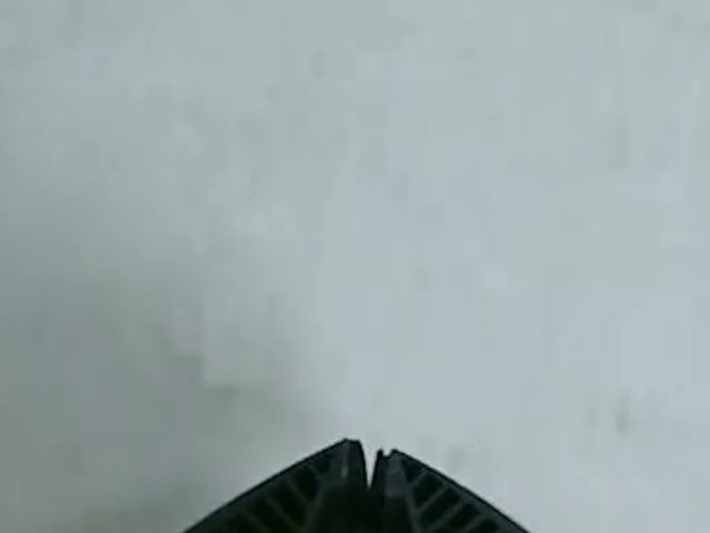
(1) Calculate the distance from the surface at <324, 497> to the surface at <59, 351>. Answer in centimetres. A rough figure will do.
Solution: 5
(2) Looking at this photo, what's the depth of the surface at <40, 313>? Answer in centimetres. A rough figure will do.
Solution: 13
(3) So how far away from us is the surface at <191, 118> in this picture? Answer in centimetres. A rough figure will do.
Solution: 15
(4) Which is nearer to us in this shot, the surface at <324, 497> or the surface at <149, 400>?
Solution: surface at <324, 497>
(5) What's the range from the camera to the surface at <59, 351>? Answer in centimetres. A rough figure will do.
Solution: 13
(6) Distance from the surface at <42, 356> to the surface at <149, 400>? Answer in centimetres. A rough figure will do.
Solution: 2
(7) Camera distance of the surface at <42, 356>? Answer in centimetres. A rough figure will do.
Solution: 13
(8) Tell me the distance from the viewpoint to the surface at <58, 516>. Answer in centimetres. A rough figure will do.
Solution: 13
